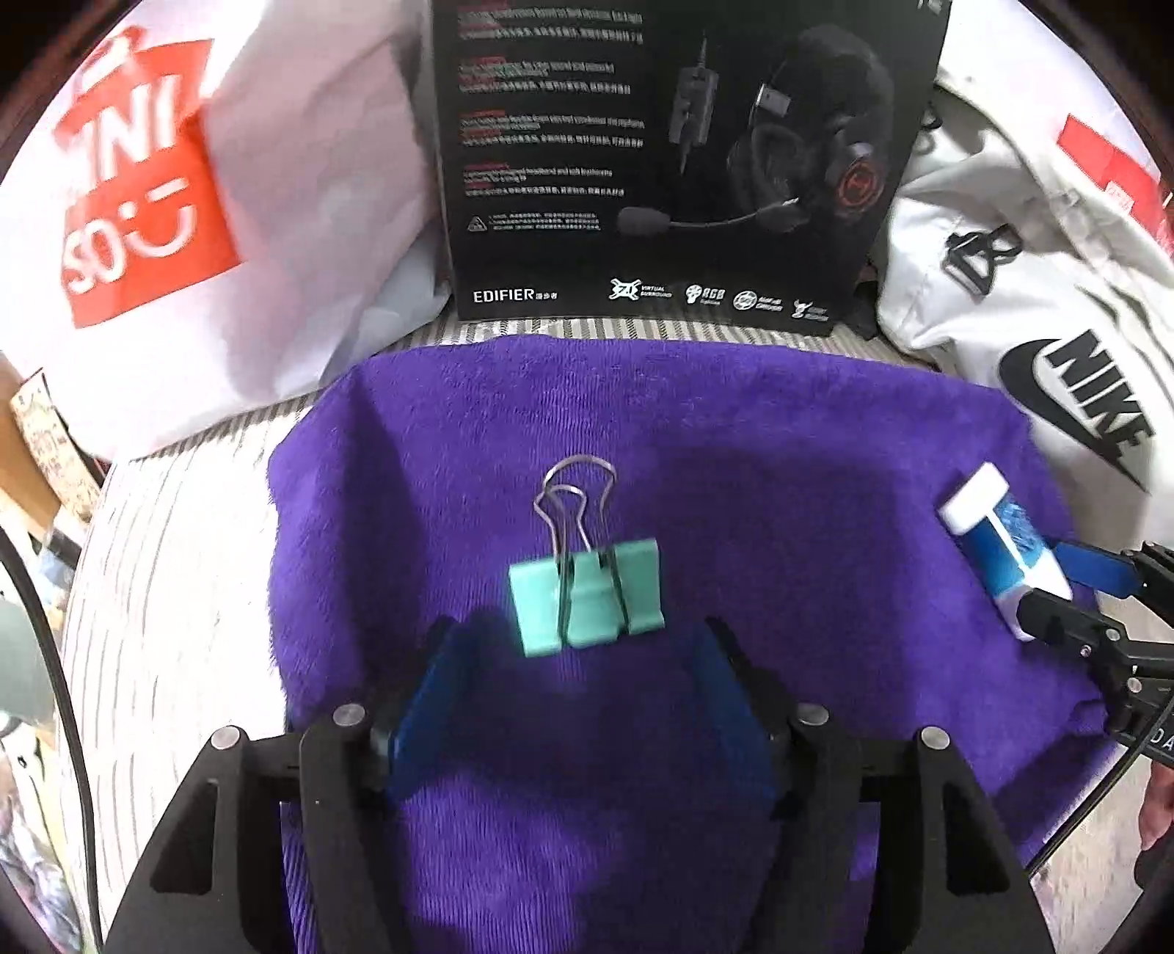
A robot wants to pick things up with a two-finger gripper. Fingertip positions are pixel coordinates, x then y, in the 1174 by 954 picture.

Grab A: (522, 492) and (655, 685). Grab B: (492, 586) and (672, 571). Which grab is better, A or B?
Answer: B

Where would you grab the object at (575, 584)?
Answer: [[437, 626], [726, 575]]

